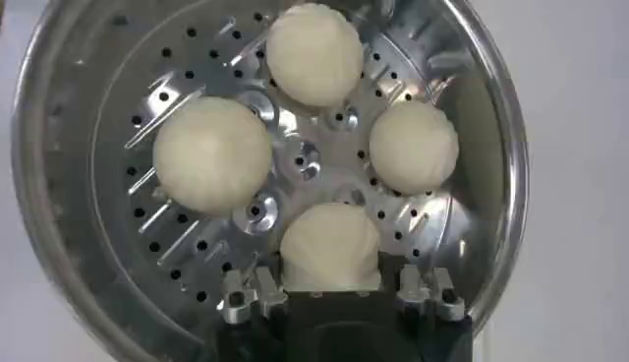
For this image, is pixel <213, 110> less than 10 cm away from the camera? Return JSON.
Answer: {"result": false}
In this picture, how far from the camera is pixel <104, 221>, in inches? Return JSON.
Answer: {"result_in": 7.9}
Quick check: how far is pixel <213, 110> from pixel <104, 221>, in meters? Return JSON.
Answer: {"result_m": 0.099}
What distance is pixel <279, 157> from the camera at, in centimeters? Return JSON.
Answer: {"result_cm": 24.5}
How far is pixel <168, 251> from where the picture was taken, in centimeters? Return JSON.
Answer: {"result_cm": 21.3}
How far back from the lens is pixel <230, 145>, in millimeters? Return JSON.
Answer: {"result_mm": 193}
